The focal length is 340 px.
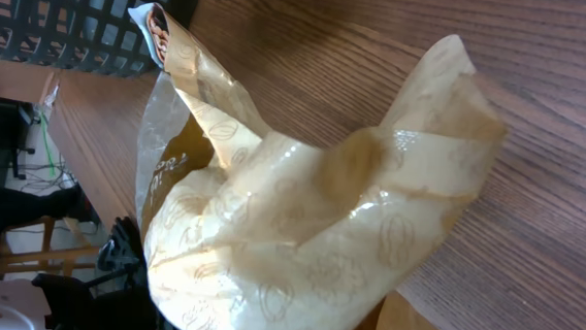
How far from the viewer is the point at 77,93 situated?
66.0 centimetres

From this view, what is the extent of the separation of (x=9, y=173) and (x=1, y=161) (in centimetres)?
15.4

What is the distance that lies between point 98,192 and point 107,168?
5.4 cm

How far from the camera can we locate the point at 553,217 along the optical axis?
0.703ft

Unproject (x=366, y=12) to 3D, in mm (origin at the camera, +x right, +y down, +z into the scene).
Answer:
(64, -133, 297)

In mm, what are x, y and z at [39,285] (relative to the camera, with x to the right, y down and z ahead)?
(-235, 112, 295)

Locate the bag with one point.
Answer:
[291,224]

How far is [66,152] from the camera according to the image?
0.683 m

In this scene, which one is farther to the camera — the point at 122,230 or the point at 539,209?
the point at 122,230

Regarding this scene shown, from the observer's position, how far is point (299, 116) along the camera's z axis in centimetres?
33.1

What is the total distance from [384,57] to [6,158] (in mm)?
4331

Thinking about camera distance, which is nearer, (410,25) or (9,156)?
(410,25)

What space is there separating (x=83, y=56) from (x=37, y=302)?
0.259 metres

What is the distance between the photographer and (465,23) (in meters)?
0.251

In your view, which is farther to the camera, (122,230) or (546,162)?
(122,230)

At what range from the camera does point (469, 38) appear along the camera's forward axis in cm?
24.8

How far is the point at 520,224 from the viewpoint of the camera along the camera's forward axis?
0.734ft

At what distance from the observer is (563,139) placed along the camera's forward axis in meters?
0.214
